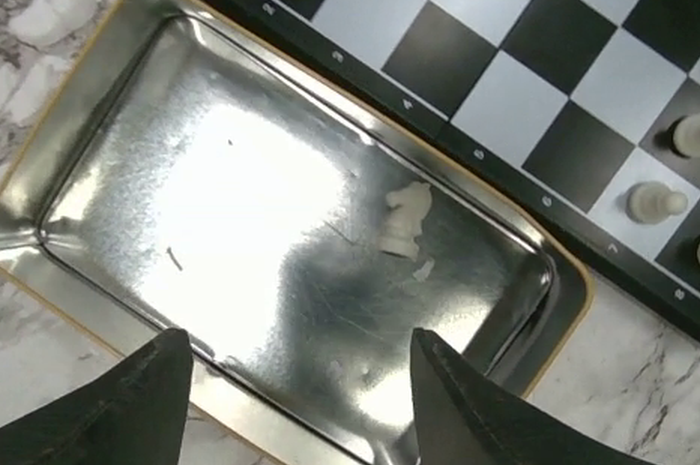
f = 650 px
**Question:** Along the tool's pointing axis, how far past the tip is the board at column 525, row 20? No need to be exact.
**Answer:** about 14 cm

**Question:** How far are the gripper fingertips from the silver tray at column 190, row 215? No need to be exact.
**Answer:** about 13 cm

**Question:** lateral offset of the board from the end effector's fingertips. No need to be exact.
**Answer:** right: 8 cm

